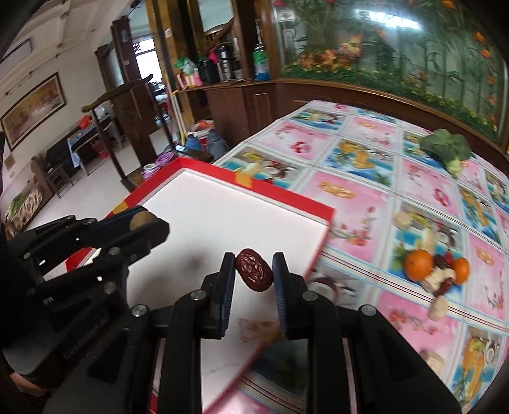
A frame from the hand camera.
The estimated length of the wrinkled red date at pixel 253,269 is three centimetres.
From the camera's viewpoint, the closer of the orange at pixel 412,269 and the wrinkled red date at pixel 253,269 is the wrinkled red date.
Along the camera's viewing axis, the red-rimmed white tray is twenty-five centimetres out.
